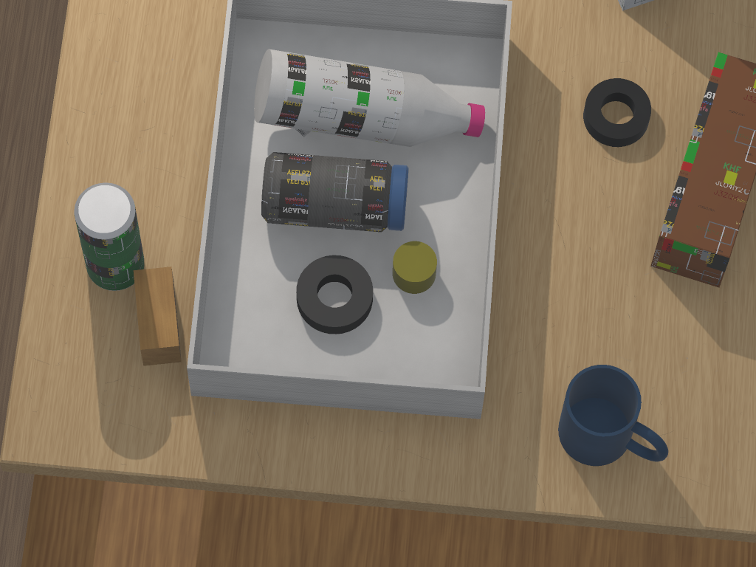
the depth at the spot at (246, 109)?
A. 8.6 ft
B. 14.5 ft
A

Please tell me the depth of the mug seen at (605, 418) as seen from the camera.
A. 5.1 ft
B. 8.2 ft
B

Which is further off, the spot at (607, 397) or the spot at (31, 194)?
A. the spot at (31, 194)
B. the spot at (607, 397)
A

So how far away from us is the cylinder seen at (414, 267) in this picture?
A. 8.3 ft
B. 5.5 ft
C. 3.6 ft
A

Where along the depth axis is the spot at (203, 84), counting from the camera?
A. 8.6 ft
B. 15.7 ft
A

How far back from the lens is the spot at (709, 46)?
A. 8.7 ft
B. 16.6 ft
A

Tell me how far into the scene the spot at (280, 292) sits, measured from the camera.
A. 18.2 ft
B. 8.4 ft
B

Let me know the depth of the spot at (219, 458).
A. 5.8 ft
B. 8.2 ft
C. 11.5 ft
B

